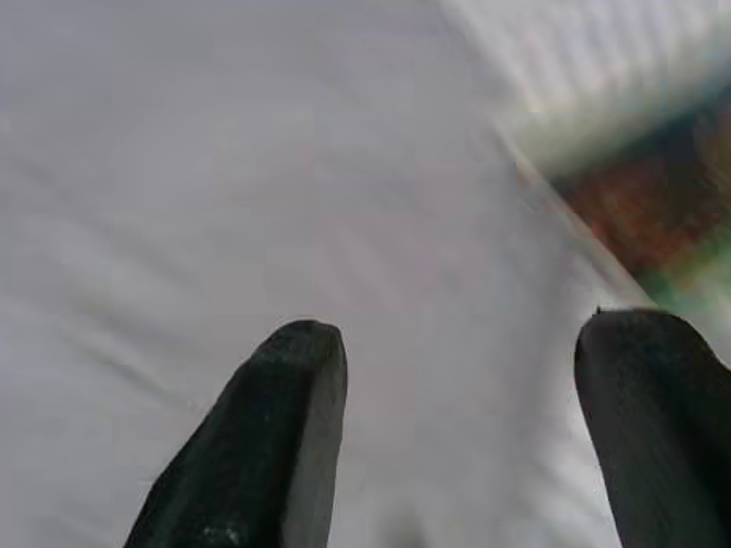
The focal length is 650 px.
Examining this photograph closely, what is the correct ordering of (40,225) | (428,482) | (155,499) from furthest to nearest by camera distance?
1. (40,225)
2. (428,482)
3. (155,499)

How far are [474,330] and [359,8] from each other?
19.7 centimetres

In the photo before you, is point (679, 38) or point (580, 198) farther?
point (679, 38)

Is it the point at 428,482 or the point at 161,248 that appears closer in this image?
the point at 428,482

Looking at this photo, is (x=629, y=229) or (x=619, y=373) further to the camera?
(x=629, y=229)

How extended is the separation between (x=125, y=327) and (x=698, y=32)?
29.8cm

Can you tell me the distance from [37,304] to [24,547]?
0.10m

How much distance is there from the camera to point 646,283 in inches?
9.27

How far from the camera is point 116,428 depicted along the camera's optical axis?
0.23m

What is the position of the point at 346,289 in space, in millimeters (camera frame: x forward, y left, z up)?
(248, 7, -6)

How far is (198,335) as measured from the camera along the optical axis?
9.70 inches

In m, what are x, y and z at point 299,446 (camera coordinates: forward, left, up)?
(0.068, 0.007, -0.018)

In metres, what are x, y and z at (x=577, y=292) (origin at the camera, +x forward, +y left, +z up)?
(0.236, -0.080, -0.007)

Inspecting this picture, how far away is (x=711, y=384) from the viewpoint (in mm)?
68

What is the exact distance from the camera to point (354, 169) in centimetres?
27.8

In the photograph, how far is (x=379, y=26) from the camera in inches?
12.93

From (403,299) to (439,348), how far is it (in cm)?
2.5

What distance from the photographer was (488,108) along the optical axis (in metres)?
0.29

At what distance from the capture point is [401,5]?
0.34 metres

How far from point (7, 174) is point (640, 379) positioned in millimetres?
321

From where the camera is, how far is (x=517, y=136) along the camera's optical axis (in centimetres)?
27.7

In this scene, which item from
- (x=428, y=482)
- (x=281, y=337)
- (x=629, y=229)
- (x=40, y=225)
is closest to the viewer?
(x=281, y=337)

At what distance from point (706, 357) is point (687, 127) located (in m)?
0.23
